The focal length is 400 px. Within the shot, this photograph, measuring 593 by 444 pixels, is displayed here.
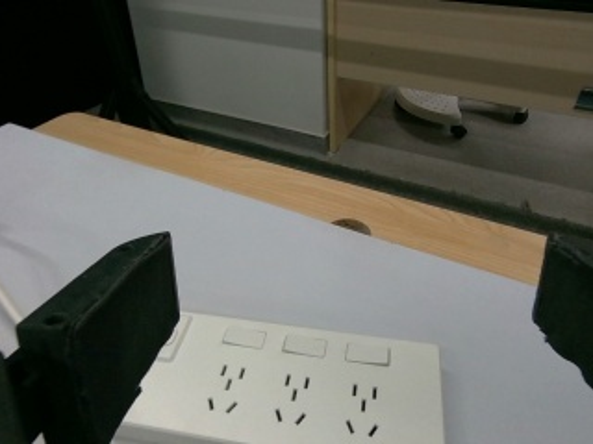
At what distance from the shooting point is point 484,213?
138.0cm

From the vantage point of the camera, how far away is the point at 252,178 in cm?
52.2

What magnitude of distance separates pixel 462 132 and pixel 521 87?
1.777 ft

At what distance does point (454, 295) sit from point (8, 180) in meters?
0.533

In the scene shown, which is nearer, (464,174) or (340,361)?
(340,361)

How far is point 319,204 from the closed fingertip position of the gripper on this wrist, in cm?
36.5

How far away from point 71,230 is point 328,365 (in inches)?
12.44

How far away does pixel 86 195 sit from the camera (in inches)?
18.81

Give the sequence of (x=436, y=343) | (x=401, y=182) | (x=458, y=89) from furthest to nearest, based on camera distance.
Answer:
(x=401, y=182), (x=458, y=89), (x=436, y=343)

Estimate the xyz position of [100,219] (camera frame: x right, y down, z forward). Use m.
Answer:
(-0.209, -0.003, 0.443)

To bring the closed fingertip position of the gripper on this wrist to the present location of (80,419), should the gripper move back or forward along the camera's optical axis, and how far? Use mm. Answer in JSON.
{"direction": "back", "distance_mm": 48}

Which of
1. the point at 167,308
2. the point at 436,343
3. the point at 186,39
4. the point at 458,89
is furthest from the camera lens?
the point at 186,39

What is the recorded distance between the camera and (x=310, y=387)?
0.258m

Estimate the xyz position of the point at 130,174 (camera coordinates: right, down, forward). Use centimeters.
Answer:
(-20.3, -5.8, 50.6)

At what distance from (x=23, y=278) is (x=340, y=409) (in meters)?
0.317

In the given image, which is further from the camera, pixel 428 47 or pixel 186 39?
pixel 186 39

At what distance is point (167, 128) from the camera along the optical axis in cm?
160.7

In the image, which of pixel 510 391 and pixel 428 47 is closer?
pixel 510 391

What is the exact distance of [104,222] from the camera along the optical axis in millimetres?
439

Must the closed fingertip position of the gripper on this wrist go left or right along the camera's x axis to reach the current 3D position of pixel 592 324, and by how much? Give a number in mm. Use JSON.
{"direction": "right", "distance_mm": 42}

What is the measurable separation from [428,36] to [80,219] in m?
1.198

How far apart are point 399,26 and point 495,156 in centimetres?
71.3

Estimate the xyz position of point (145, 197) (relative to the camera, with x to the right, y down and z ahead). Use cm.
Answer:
(-17.1, -2.8, 46.9)

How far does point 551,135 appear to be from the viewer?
1745mm

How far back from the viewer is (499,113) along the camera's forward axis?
1924mm

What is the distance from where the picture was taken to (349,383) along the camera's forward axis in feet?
0.845

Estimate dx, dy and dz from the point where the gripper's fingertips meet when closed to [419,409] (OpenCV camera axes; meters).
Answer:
(0.061, 0.109, 0.130)
